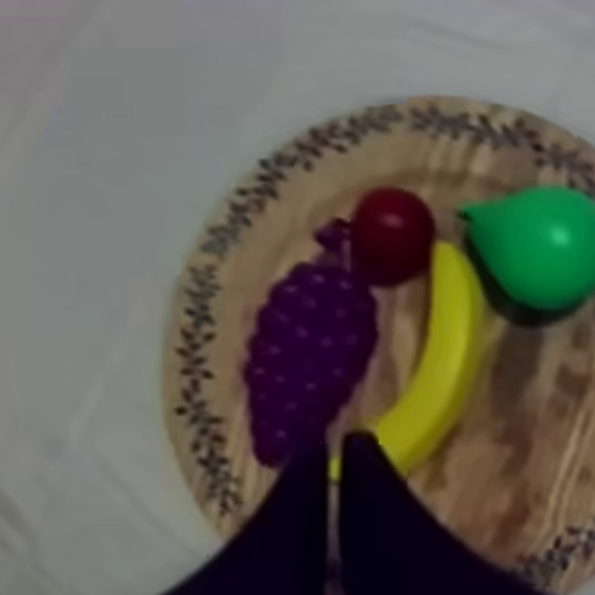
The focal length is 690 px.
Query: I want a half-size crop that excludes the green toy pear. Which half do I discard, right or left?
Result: right
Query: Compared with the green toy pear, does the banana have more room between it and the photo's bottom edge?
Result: no
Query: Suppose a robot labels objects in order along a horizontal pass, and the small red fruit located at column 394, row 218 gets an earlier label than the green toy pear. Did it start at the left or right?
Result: left
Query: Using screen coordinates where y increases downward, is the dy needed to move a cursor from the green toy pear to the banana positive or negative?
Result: positive
